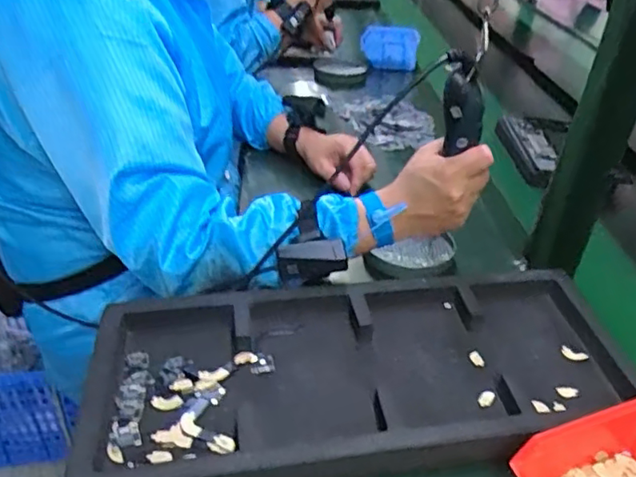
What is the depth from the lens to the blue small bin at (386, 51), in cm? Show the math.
Edges: (359, 46), (419, 46)
Real span across the line of sight ~ 13.9 cm
Apparent span = 419 - 359 = 60 px
Focal length ~ 590 px
Depth = focal length * real span / apparent span = 590 * 13.9 / 60 = 136.7 cm
